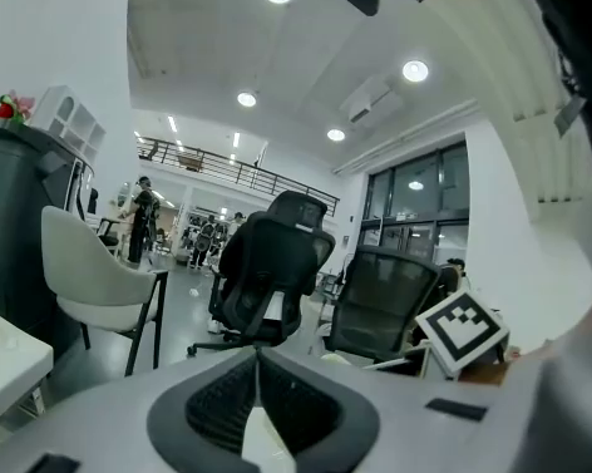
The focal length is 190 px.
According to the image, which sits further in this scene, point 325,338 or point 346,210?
point 346,210

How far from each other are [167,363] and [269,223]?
3.409ft

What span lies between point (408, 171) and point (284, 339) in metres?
5.873

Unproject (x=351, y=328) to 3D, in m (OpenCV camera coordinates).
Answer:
(0.327, 0.502, 0.994)

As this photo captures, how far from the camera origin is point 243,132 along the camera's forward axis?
18.289 feet

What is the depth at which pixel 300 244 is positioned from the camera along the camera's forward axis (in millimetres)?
985

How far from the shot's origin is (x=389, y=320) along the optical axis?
1009mm

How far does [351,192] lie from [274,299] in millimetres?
6435

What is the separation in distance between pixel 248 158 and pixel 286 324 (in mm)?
6571

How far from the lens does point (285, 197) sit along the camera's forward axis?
95.2 cm

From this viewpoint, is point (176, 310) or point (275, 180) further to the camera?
point (275, 180)

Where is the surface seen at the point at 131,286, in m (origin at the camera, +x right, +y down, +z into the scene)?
(-0.506, 0.151, 0.434)

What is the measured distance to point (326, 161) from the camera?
6.809 meters

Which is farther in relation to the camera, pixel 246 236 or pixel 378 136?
pixel 378 136

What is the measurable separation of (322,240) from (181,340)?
124.9 cm

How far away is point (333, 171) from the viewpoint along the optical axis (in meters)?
7.044

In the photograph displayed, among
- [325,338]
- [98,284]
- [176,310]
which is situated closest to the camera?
[98,284]

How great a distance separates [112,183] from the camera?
7.263 ft

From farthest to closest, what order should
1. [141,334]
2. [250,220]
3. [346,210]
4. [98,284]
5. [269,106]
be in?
[346,210] → [269,106] → [250,220] → [141,334] → [98,284]

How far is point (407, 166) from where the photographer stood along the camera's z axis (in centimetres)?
521.2

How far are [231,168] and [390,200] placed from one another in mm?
5026

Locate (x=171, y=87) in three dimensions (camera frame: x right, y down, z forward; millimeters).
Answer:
(-3514, -4740, 4206)

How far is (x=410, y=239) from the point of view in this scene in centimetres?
460.9
